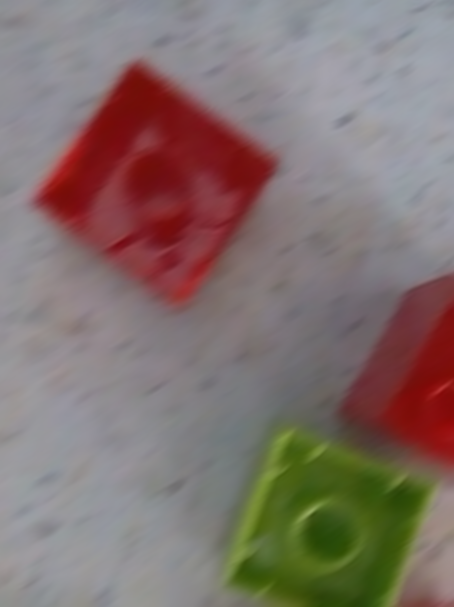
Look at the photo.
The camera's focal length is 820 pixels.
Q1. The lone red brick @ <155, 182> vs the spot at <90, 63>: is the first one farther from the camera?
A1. no

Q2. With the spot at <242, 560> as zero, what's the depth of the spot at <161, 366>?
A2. 2.2 cm

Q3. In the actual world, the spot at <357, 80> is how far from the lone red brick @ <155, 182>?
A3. 5.5 cm

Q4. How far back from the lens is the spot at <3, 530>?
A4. 16.4 cm

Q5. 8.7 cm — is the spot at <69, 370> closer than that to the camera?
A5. no

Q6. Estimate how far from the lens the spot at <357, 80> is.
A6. 17.8 cm

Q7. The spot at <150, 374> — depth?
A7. 16.9 cm

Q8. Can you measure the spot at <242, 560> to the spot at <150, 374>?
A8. 4.3 cm

